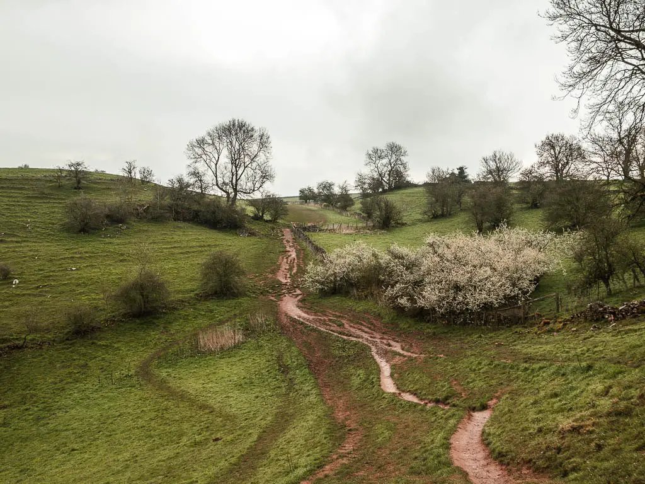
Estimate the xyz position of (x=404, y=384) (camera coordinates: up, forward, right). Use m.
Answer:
(-7.21, 16.48, 4.14)

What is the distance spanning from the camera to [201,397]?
18.8 m

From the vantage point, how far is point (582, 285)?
821 inches

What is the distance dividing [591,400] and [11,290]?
4260 cm

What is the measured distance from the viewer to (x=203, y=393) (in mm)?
19250

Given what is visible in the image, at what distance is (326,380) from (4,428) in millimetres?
17271

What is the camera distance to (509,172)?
77.1 metres

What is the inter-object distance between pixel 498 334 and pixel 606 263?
8273 millimetres

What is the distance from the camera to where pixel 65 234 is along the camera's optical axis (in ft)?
147

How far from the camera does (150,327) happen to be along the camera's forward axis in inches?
1158

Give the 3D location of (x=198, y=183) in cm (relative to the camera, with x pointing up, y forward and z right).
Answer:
(1248, 6881, -2636)

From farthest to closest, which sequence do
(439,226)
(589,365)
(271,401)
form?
1. (439,226)
2. (271,401)
3. (589,365)

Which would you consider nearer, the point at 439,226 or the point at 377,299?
the point at 377,299

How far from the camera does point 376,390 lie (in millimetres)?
16625

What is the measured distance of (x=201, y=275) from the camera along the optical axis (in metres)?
36.8

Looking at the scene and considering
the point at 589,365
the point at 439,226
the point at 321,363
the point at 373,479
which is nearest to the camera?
the point at 373,479

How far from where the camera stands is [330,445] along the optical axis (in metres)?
12.0

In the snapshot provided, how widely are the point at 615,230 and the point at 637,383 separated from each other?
1503cm

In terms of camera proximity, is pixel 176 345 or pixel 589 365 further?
pixel 176 345

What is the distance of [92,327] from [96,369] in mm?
5828

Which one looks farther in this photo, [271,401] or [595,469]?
[271,401]

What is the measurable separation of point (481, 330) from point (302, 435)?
13866 mm

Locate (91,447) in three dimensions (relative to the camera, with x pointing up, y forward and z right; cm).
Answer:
(-948, 1498, -1068)
